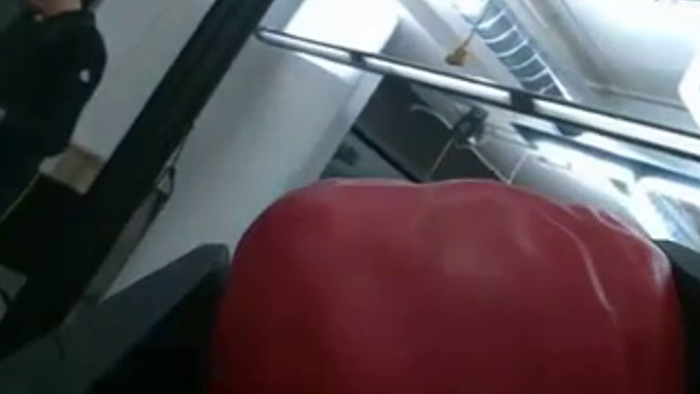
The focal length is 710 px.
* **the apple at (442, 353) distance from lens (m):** 0.08
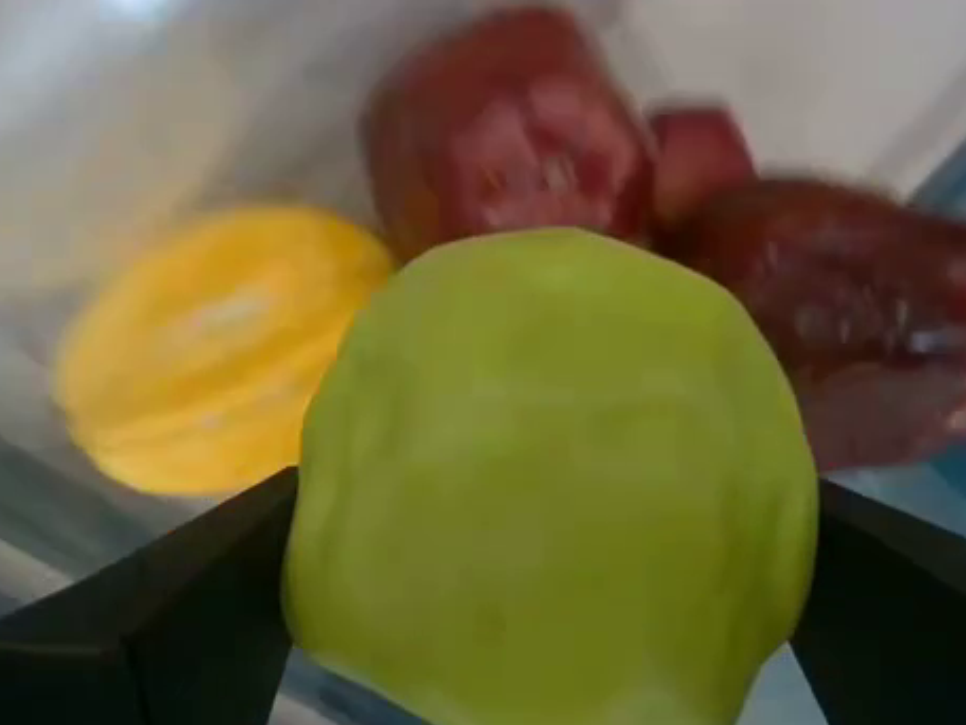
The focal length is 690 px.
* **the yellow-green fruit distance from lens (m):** 0.08
